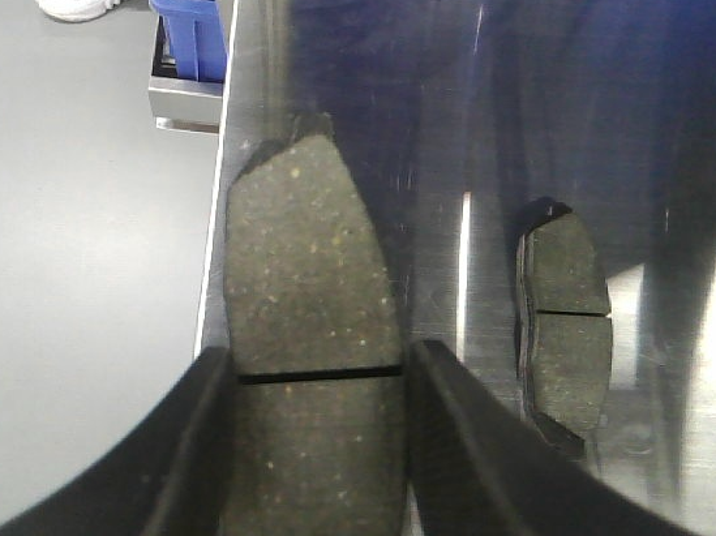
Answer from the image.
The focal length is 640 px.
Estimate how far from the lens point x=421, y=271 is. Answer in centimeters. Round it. ~31 cm.
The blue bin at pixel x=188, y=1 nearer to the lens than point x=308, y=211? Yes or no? No.
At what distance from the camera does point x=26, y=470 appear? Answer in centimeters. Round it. ~97 cm.
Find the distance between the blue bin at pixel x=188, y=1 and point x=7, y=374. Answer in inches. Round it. ~26 in.
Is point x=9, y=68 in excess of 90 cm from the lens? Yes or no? Yes.
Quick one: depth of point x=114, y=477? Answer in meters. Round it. ~0.08 m.
